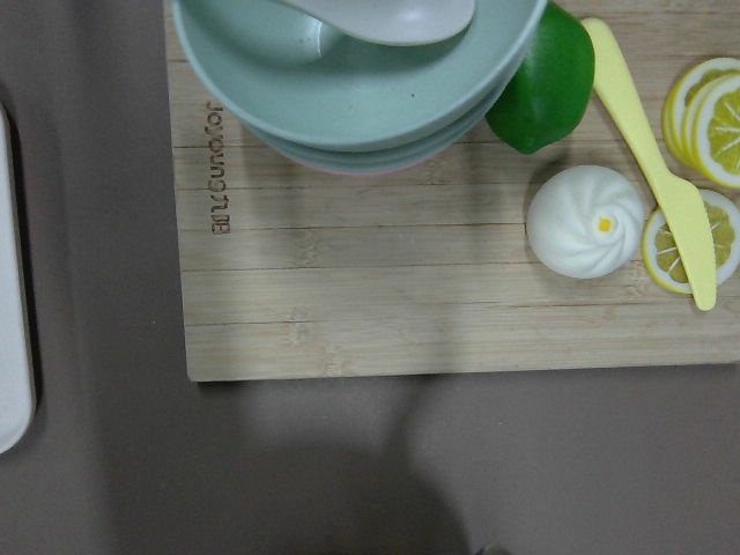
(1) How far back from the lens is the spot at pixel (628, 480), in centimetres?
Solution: 34.0
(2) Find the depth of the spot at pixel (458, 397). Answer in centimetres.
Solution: 33.0
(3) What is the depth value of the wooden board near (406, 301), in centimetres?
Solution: 30.5
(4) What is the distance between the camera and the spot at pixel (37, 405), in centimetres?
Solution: 32.1
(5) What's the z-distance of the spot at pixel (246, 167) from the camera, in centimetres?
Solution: 29.3
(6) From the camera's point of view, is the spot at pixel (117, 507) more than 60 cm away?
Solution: no
